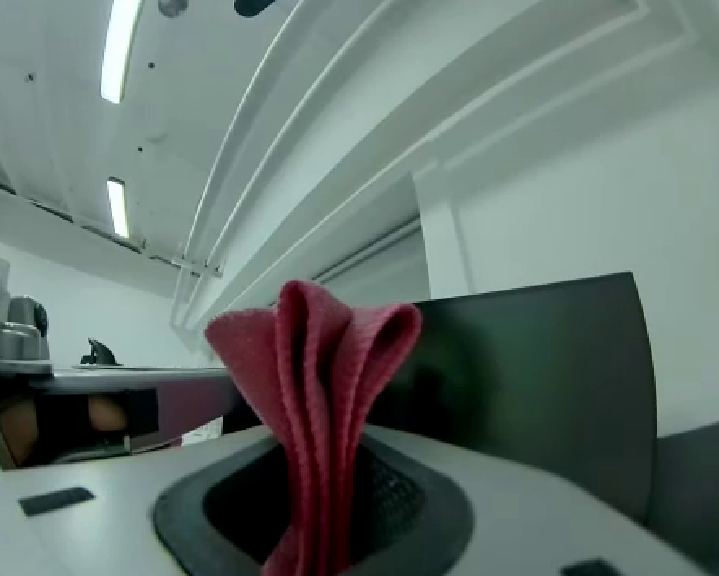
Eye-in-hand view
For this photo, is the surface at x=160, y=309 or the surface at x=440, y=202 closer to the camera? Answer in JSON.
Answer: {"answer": "surface at x=440, y=202"}
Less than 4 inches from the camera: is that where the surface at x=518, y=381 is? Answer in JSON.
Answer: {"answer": false}
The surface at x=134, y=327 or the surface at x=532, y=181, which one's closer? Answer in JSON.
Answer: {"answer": "surface at x=532, y=181"}
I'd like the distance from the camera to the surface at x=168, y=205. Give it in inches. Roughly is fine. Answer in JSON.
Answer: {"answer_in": 102}
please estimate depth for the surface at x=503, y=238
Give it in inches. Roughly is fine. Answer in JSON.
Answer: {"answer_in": 21}
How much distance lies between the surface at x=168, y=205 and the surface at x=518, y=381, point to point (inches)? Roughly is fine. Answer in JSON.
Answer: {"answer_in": 148}
